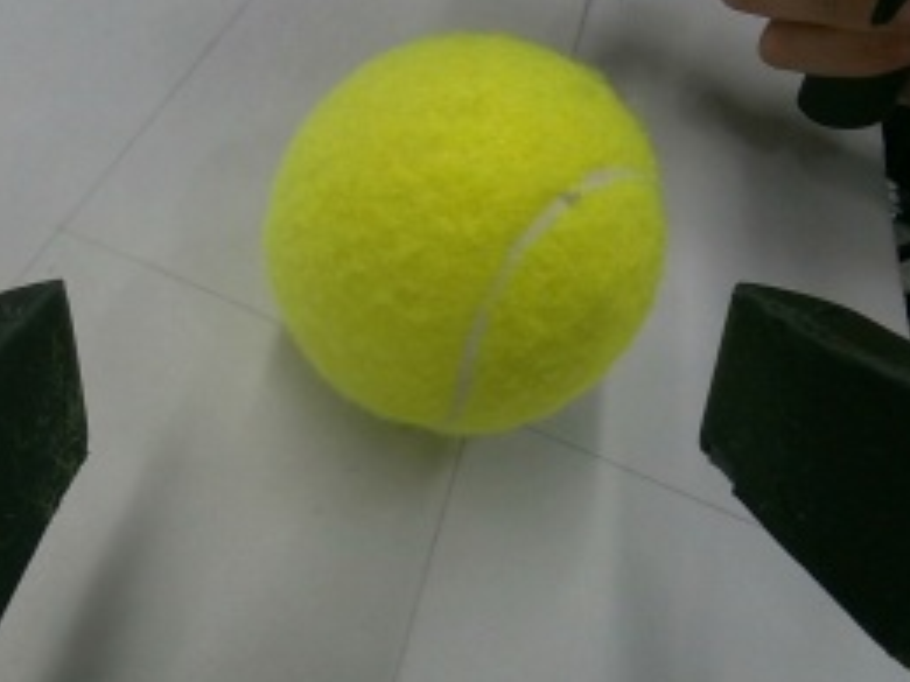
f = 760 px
How much is the width of the yellow-green tennis ball at pixel (467, 232)? I need it in cm.

Somewhere near 6.0 centimeters.

the depth at the yellow-green tennis ball at pixel (467, 232)? I need it in cm.

It's roughly 10.1 centimeters from the lens.

